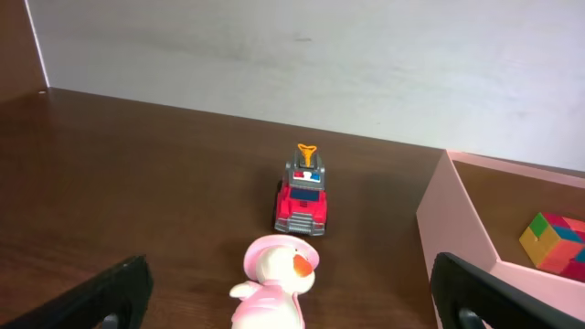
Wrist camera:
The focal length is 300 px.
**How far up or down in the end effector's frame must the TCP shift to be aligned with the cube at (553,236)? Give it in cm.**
The TCP, moving up or down in the tool frame to center on the cube at (553,236), needs to go 14.6 centimeters down.

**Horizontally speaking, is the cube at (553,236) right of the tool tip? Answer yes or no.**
yes

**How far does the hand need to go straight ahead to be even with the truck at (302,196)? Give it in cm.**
Around 20.3 centimeters forward.

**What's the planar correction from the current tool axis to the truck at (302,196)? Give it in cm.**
It's 1.0 centimeters right and 10.0 centimeters down in the gripper's frame.

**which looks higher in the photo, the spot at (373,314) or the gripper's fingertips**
In the photo, the gripper's fingertips appear higher than the spot at (373,314).

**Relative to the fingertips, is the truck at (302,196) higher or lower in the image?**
In the image, the truck at (302,196) appears higher than the fingertips.

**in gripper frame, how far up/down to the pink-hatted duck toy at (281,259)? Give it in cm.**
Go 10.1 centimeters down.

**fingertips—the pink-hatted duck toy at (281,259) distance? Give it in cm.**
14.9 centimeters from the fingertips.

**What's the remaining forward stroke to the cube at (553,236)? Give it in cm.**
The cube at (553,236): 19.3 centimeters.

